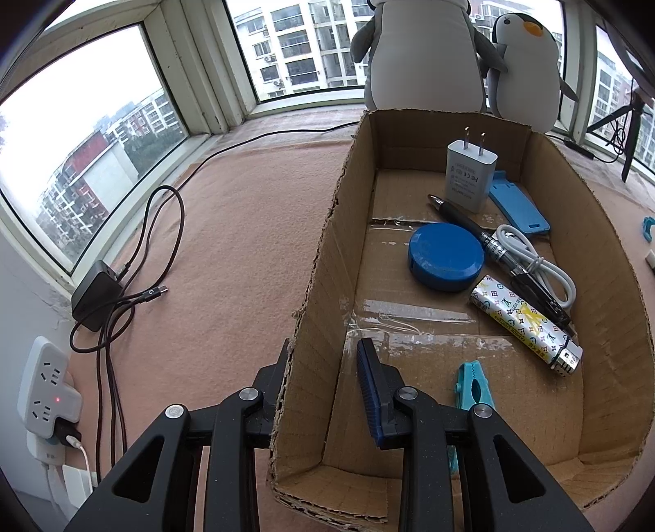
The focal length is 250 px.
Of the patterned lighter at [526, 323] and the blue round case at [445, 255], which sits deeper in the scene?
the blue round case
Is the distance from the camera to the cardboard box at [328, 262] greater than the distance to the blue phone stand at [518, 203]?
no
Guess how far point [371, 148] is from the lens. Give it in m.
approximately 0.197 meters
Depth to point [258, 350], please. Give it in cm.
approximately 14.8 centimeters
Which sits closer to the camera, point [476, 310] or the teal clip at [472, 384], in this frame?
the teal clip at [472, 384]
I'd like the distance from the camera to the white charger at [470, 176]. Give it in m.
approximately 0.150 meters
